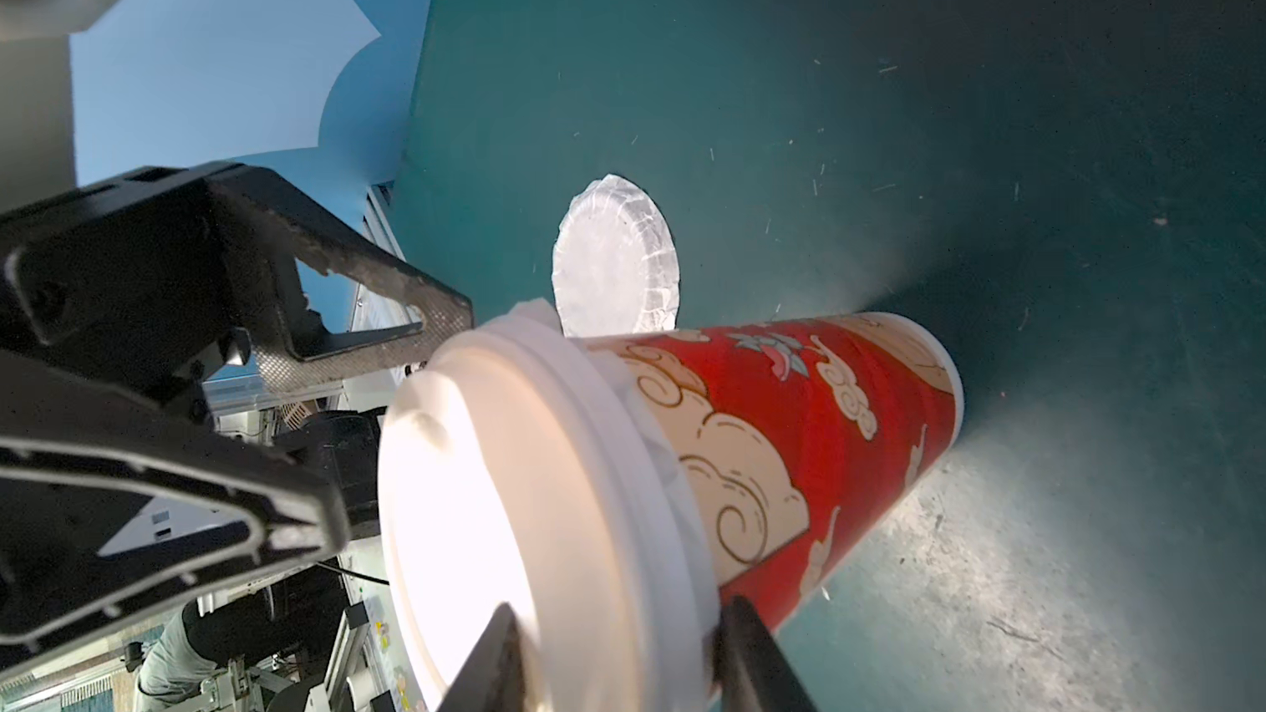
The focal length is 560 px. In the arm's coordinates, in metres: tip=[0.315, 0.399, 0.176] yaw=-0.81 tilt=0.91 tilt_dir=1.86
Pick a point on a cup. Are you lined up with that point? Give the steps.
Cup: at (612, 482)
Going straight down, the gripper lands at: (932, 458)
Error right in the image ≈ 0.007 m, ignoring height (the point only appears left of the landing spot because of the viewpoint)
Error up in the image ≈ 0.031 m, ignoring height (the point only appears below the landing spot because of the viewpoint)
Image right, in the arm's axes = (cos(yaw), sin(yaw)) = (cos(-0.81), sin(-0.81)) = (0.689, -0.724)
Image up, in the arm's axes = (-sin(yaw), cos(yaw)) = (0.724, 0.689)
Move = error right · image right + error up · image up = 0.007 · (0.689, -0.724) + 0.031 · (0.724, 0.689) = (0.027, 0.016) m
New position = tip + move = (0.315, 0.399) + (0.027, 0.016) = (0.342, 0.415) m
Length of the move = √(0.027² + 0.016²) = 0.031 m
Lined up (within 0.02 m)? 0.031 ≥ 0.02, so no
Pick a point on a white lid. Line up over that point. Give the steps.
White lid: at (529, 513)
Going straight down, the gripper lands at: (932, 458)
Error right in the image ≈ 0.000 m
Error up in the image ≈ 0.026 m, ignoring height (the point only appears below the landing spot because of the viewpoint)
Image right, in the arm's axes = (cos(yaw), sin(yaw)) = (cos(-0.81), sin(-0.81)) = (0.689, -0.724)
Image up, in the arm's axes = (-sin(yaw), cos(yaw)) = (0.724, 0.689)
Move = error right · image right + error up · image up = 0.000 · (0.689, -0.724) + 0.026 · (0.724, 0.689) = (0.019, 0.018) m
New position = tip + move = (0.315, 0.399) + (0.019, 0.018) = (0.334, 0.417) m
Length of the move = √(0.019² + 0.018²) = 0.026 m
Lined up before moving (within 0.02 m)? 0.026 ≥ 0.02, so no
